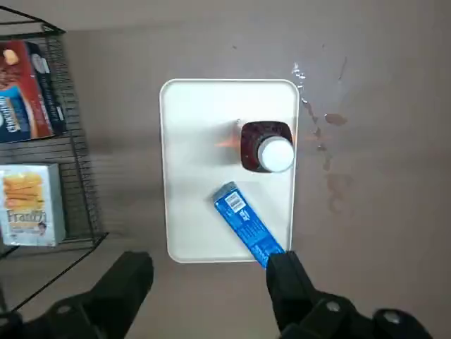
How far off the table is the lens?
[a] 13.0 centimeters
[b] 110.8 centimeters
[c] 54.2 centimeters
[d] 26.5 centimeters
c

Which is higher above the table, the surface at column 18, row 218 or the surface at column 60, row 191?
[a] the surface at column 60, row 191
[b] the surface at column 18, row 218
b

